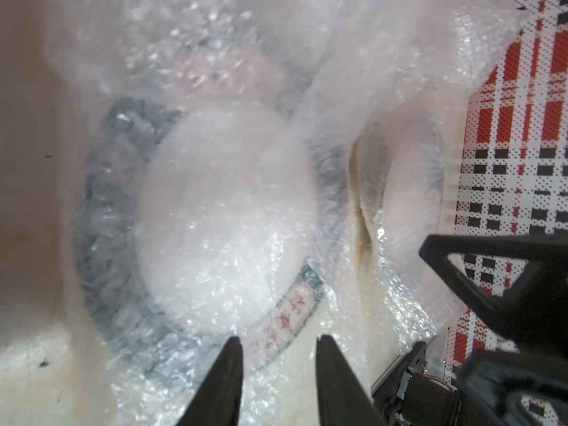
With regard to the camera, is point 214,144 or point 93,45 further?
point 214,144

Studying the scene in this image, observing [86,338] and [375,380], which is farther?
[375,380]

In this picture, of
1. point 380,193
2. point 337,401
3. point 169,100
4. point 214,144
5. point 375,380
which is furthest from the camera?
point 375,380

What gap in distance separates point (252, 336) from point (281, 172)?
11.3 cm

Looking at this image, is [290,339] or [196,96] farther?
[290,339]

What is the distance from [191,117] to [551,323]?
0.774ft

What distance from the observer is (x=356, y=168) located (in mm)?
262

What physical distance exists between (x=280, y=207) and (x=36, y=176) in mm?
134

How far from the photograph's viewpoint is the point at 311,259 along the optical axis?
0.229 meters

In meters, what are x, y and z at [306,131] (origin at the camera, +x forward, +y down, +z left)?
(0.203, -0.060, -0.017)

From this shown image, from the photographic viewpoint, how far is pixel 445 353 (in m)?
0.643

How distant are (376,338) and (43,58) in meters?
0.390

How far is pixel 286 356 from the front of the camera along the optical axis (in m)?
0.224

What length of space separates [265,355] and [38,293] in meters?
0.150

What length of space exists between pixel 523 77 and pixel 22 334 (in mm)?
788

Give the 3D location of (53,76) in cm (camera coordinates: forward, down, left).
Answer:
(9.8, -5.0, 9.0)

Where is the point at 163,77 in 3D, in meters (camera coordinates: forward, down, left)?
(0.124, -0.062, 0.059)

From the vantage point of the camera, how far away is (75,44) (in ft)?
0.330

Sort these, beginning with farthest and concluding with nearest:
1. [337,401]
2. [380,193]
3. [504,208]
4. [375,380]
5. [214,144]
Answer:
[504,208] → [375,380] → [380,193] → [214,144] → [337,401]

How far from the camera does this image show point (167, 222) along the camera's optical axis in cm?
13.7

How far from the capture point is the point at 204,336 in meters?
0.163

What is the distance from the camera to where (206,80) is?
0.139 metres

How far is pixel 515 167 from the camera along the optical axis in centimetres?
55.0
